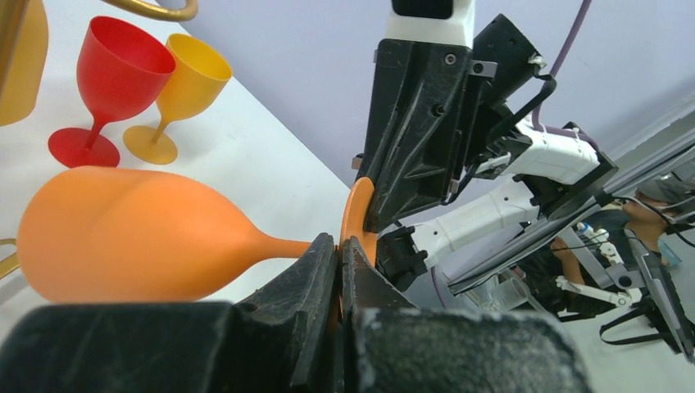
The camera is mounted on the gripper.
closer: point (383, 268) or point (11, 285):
point (11, 285)
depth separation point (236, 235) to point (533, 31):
0.532 m
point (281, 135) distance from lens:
0.802 m
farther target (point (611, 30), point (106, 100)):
point (611, 30)
